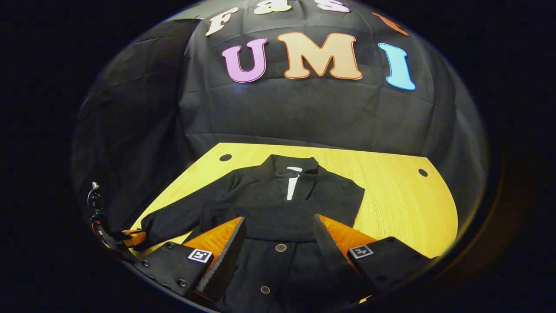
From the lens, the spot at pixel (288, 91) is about 59 centimetres away.
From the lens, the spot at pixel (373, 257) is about 5 centimetres away.
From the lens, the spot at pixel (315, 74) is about 48 centimetres away.
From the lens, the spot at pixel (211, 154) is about 62 centimetres away.
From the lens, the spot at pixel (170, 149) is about 84 centimetres away.
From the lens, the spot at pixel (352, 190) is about 34 centimetres away.
